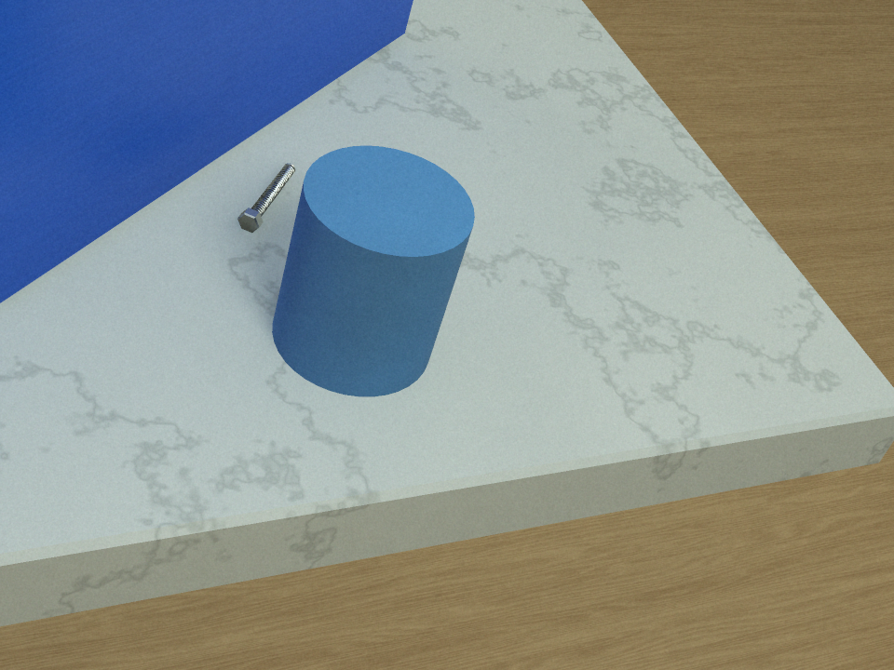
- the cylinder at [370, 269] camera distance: 34.9 centimetres
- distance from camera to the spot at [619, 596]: 121.3 centimetres
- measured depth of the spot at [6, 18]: 31.0 centimetres
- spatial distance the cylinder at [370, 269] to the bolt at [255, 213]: 7.9 centimetres
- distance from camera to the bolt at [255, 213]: 41.5 centimetres
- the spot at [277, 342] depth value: 38.4 centimetres
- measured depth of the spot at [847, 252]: 169.2 centimetres
